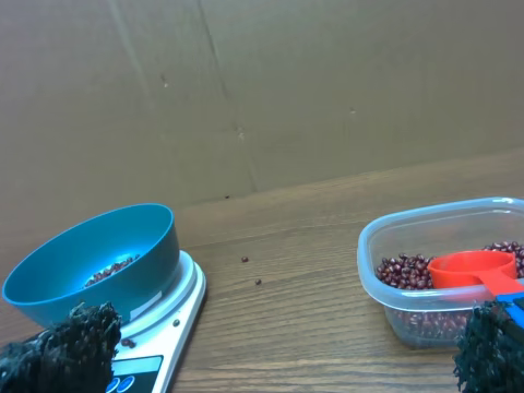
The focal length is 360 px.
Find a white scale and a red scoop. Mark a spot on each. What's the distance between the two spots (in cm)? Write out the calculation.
White scale: pixel (157, 329), depth ≈ 34.8 cm
Red scoop: pixel (457, 274), depth ≈ 26.0 cm
Offset in the image plane ≈ 26.5 cm
Depth offset = 34.8 − 26.0 = 8.8 cm
Straight-line distance = √(offset in the image plane² + depth offset²) = √(26.5² + 8.8²) = 27.9 cm
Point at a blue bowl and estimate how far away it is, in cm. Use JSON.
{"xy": [133, 230], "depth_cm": 44.3}
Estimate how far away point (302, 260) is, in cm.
43.6
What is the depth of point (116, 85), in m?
0.59
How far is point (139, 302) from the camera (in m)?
0.33
